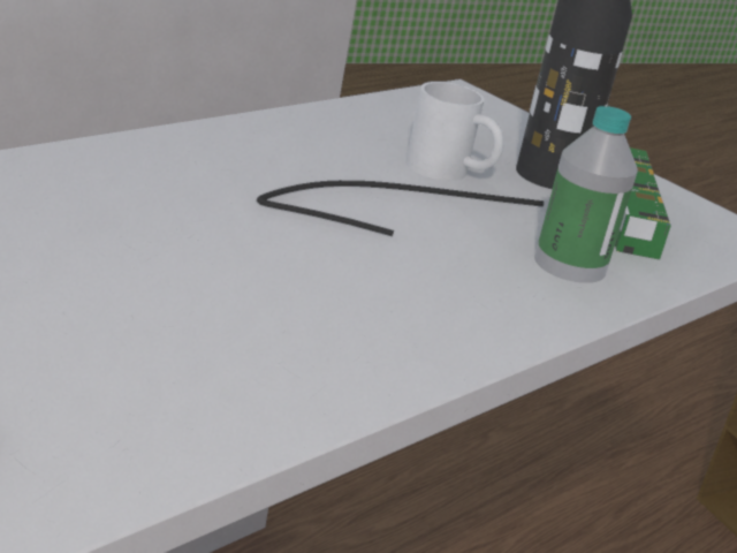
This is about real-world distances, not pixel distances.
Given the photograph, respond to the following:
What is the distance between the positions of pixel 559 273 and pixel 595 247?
0.135ft

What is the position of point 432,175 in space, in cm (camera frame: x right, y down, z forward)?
(6.5, -10.3, 122.7)

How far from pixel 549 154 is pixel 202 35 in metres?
0.498

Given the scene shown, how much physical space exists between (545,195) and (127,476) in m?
0.640

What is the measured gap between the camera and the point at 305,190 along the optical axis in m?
1.147

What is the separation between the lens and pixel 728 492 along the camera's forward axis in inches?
94.83

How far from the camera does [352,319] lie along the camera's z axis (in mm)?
948

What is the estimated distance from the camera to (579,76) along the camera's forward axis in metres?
1.201

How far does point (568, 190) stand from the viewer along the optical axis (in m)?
1.047

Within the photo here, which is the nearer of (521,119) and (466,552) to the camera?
(521,119)

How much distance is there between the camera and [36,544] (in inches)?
26.33

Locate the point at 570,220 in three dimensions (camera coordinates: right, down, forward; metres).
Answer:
(0.177, -0.049, 1.053)

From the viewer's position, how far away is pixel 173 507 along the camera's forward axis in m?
0.716

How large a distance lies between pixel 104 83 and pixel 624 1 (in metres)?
0.616

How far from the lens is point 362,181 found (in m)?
1.175

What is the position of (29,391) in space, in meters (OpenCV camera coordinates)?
(-0.223, 0.075, 0.792)

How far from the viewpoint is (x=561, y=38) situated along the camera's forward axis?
1198 millimetres

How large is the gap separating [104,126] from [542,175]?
544mm

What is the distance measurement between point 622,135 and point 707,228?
251mm
